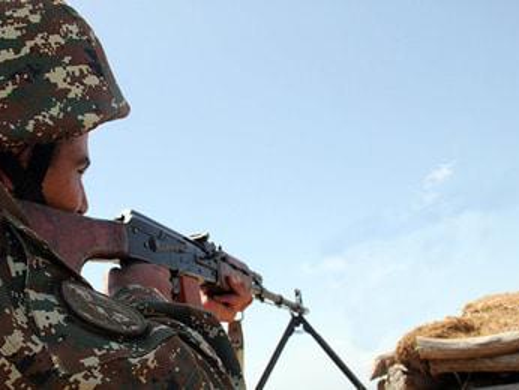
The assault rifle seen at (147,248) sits 1.74 meters from the camera.
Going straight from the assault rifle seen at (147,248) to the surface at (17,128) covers 0.51 meters.
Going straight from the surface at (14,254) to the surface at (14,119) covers 0.18 meters.
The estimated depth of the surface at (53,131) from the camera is 1.29 meters.
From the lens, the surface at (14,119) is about 1.28 meters away.
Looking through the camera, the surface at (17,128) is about 1.28 meters away.
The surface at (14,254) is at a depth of 1.17 meters.
